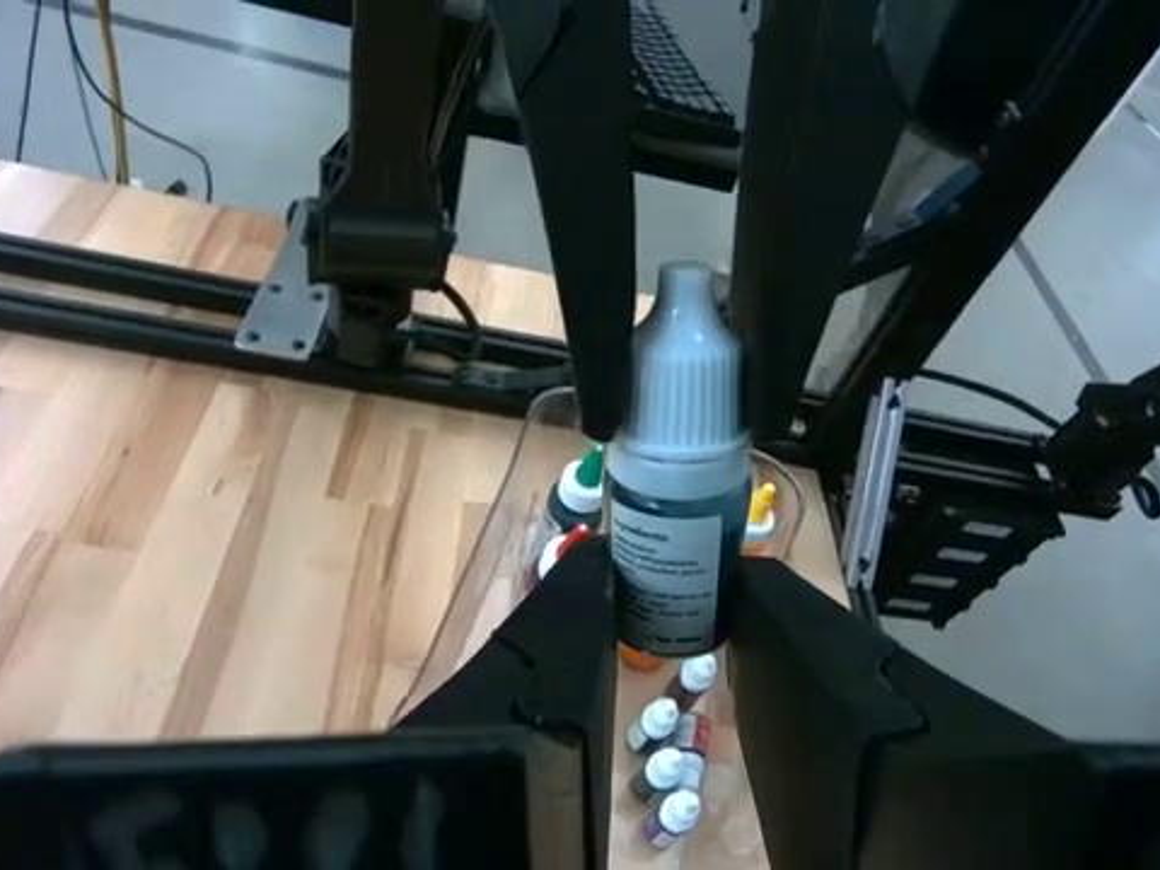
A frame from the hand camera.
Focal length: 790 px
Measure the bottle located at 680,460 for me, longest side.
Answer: 4.7 cm
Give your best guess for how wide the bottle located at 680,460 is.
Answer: 1.6 cm
